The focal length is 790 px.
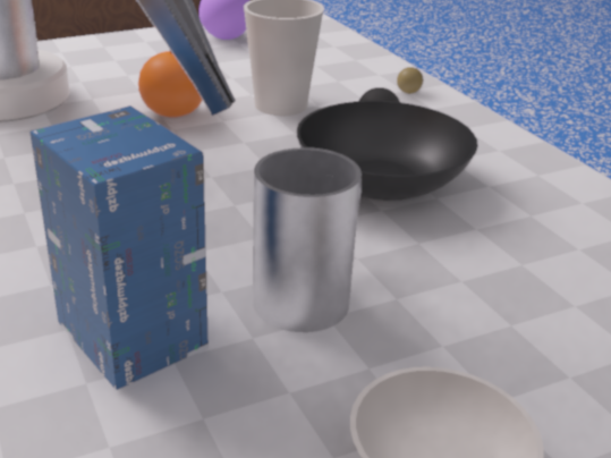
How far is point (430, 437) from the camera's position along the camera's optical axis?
0.43 m

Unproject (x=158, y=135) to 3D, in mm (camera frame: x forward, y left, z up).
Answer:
(428, 81, 52)

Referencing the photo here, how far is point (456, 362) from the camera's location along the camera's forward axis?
1.596 feet

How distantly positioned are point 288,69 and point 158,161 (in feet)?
1.26

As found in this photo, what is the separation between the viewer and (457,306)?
53.5 centimetres

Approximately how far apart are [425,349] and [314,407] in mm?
88

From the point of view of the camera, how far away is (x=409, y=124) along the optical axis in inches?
28.33

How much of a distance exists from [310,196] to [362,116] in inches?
11.32

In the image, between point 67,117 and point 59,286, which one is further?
point 67,117

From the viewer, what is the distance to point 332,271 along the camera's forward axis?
485 millimetres

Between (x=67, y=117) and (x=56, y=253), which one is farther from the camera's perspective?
(x=67, y=117)

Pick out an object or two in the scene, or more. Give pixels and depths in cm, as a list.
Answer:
- box (125,239): 40.5 cm
- mug (304,237): 46.5 cm
- bowl (447,439): 42.7 cm
- cup (282,51): 75.0 cm

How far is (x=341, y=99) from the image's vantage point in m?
0.84

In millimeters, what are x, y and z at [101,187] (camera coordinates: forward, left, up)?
(381, 100, 20)

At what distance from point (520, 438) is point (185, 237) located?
20.6 cm

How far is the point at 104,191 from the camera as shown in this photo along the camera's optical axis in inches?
15.08

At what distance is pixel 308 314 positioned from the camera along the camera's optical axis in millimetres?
496
